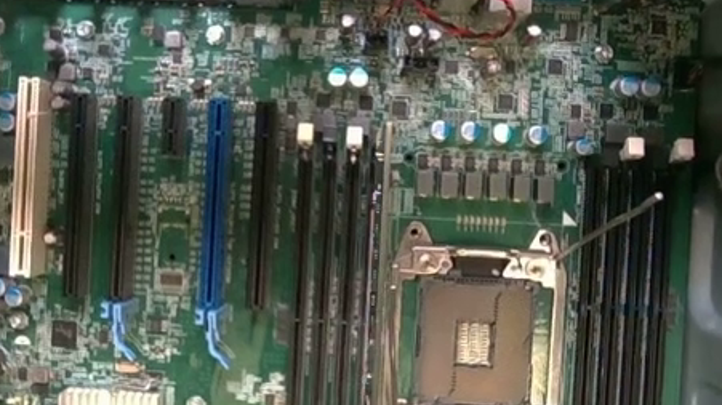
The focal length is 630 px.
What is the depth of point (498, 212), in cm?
27.7
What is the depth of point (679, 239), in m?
0.273
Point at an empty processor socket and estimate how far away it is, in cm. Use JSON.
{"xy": [481, 335], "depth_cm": 27.6}
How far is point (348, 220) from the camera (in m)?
0.277
